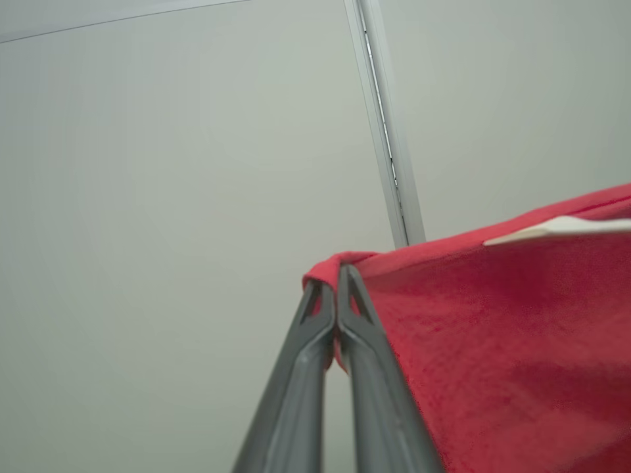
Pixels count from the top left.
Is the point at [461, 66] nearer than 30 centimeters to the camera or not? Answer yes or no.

no

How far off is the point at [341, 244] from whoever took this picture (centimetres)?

Roughly 68.8 centimeters.

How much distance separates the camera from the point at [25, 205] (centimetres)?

Somewhere near 65.8 centimeters.

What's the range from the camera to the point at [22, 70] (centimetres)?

Roughly 66.5 centimeters from the viewpoint.

